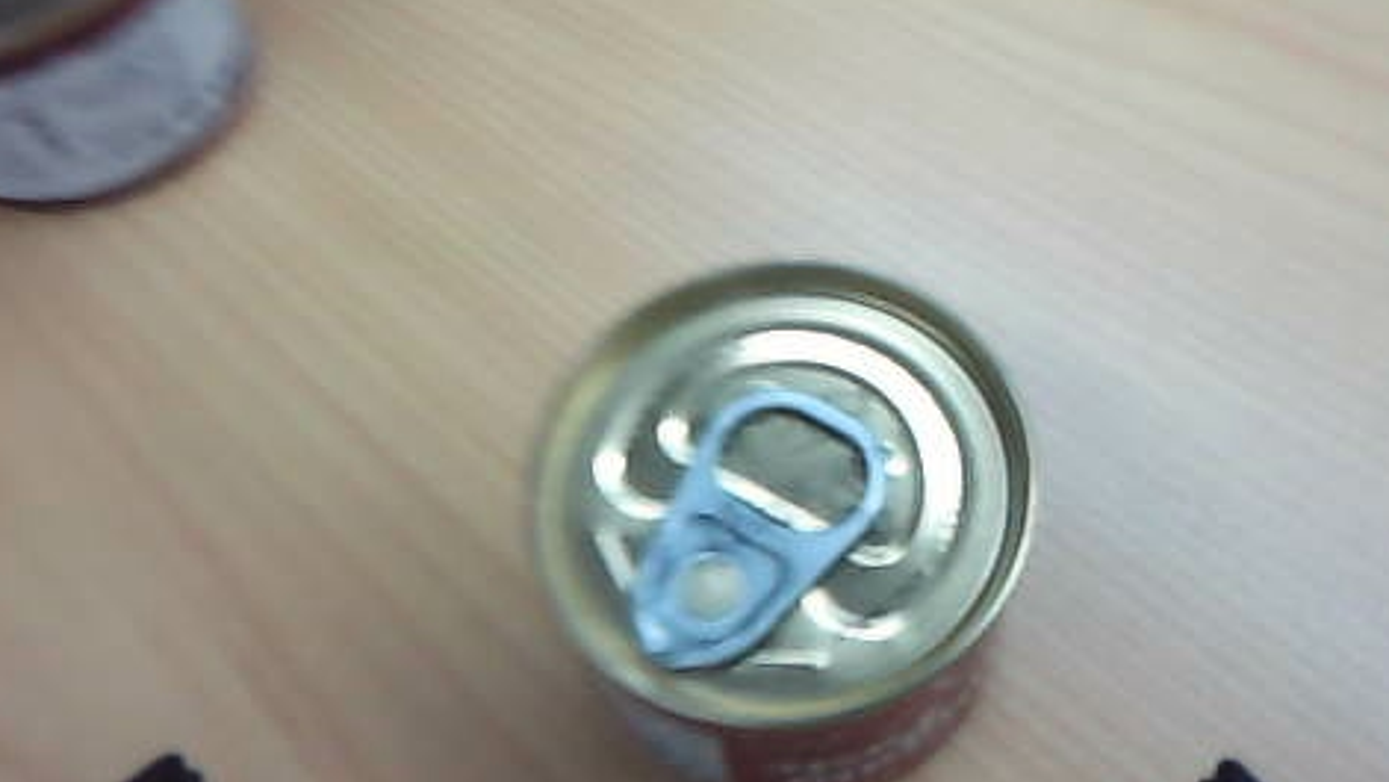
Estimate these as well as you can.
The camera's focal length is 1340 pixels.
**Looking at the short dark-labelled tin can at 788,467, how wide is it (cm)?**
Roughly 5.3 centimeters.

